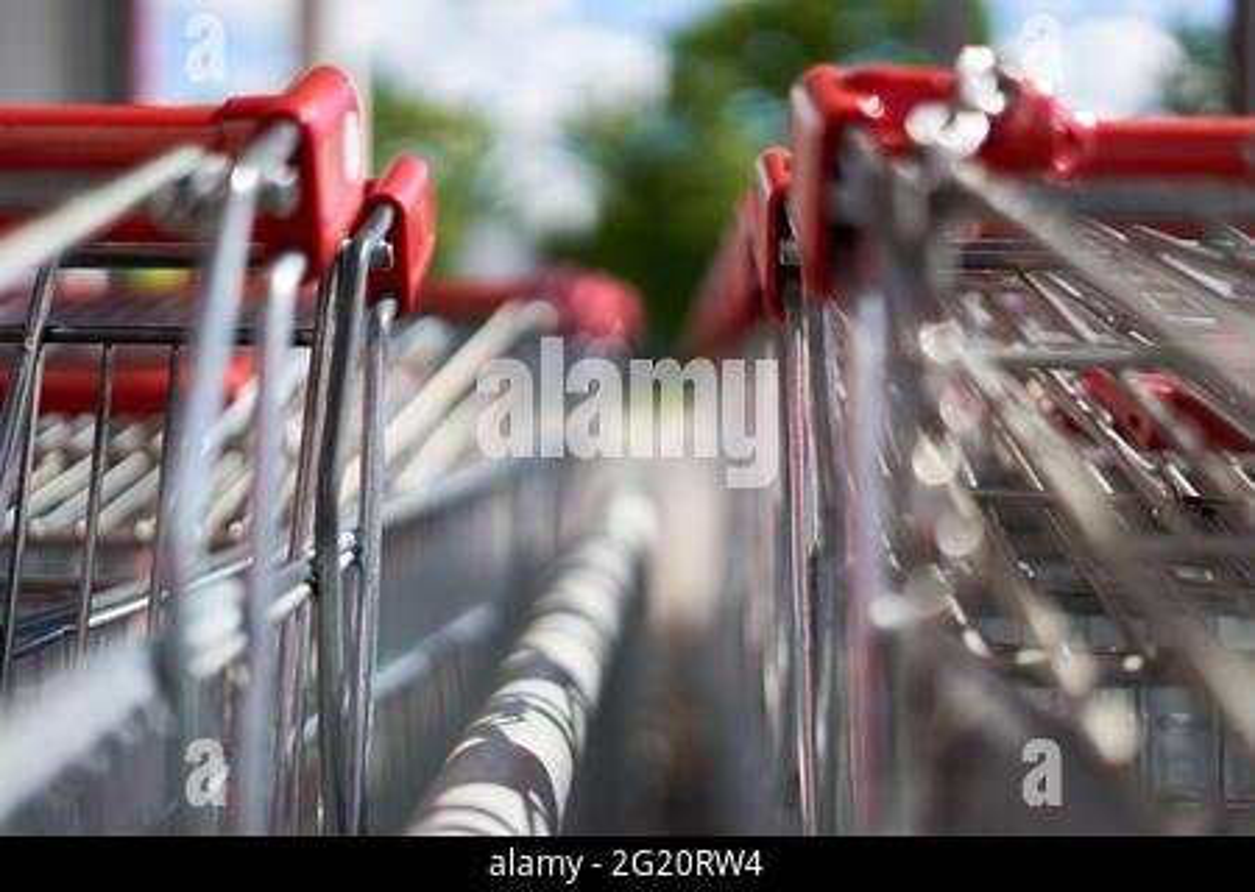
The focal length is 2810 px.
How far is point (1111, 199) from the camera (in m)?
1.180
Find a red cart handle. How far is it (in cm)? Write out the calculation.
Position in the image: (559, 288)
Edge pixels: (422, 294), (642, 310)
Size in the image = √((642 − 422)² + (310 − 294)²) = 221 px
Actual size ≈ 19.2 cm
Distance = focal length × actual size ÷ size in the image = 2810 × 19.2 ÷ 221 = 244.1 cm
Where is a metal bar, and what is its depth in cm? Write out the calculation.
Position in the image: (333, 525)
Edge pixels: (327, 826), (383, 207)
Size in the image = √((383 − 327)² + (826 − 207)²) = 622 px
Actual size ≈ 27.9 cm
Distance = focal length × actual size ÷ size in the image = 2810 × 27.9 ÷ 622 = 126.0 cm
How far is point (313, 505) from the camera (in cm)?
128.1
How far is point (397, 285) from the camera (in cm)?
133.9
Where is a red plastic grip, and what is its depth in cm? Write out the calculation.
Position in the image: (405, 227)
Edge pixels: (402, 310), (405, 157)
Size in the image = √((405 − 402)² + (310 − 157)²) = 153 px
Actual size ≈ 7.3 cm
Distance = focal length × actual size ÷ size in the image = 2810 × 7.3 ÷ 153 = 134.1 cm
